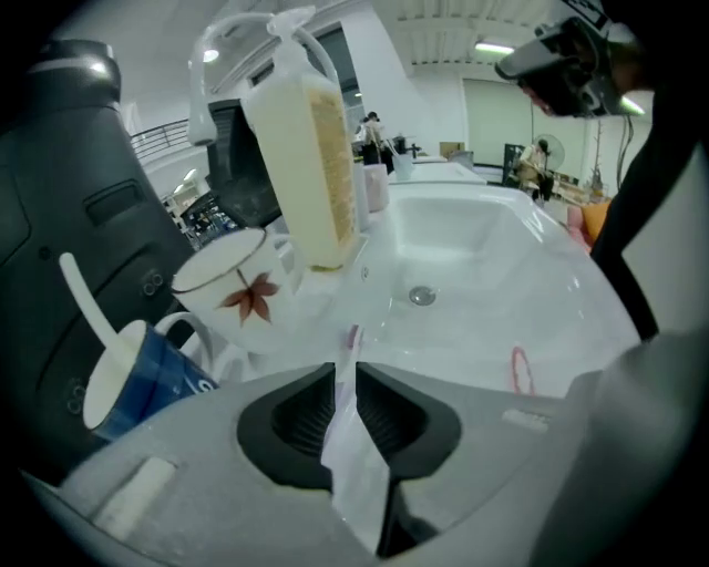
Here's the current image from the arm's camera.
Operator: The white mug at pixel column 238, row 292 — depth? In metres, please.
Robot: around 0.086 metres
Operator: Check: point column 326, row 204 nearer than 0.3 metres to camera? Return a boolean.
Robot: true
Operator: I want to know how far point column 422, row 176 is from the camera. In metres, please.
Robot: around 0.648 metres
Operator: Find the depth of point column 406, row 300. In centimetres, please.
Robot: around 35.4 centimetres
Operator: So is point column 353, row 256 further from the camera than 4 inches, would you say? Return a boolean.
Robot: true
